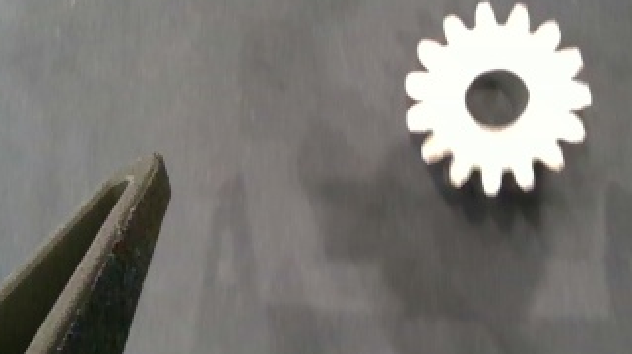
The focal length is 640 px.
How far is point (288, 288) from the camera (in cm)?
17.7
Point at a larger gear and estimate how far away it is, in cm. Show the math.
Location: (497, 46)
Edges: (442, 44), (563, 165)
Span in pixels = √((563 − 442)² + (165 − 44)²) = 171 px
True span ≈ 4.1 cm
Distance from the camera = focal length × true span / span in pixels = 640 × 4.1 / 171 = 15.3 cm
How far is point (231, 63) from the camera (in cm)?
17.4
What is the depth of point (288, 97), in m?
0.17
